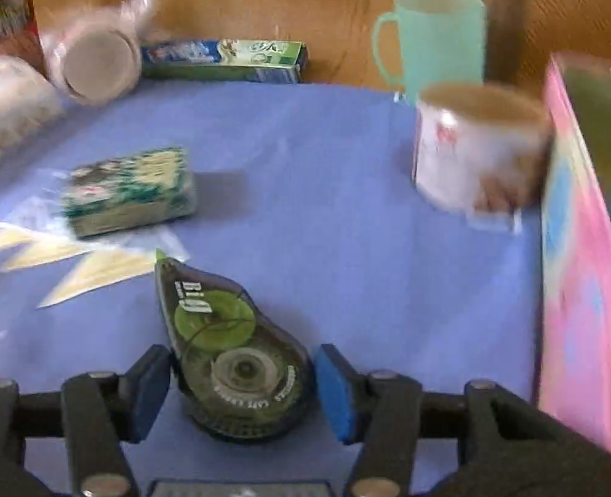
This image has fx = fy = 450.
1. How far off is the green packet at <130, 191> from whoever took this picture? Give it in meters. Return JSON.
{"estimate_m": 0.249}
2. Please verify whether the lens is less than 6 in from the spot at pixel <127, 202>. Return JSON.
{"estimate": false}
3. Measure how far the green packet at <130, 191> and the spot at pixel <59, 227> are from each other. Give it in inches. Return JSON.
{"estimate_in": 2.5}
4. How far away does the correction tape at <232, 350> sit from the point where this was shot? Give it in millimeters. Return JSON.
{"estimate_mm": 138}
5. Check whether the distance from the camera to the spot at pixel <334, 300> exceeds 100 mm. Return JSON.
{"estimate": true}
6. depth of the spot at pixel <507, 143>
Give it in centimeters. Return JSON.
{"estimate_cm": 23.4}
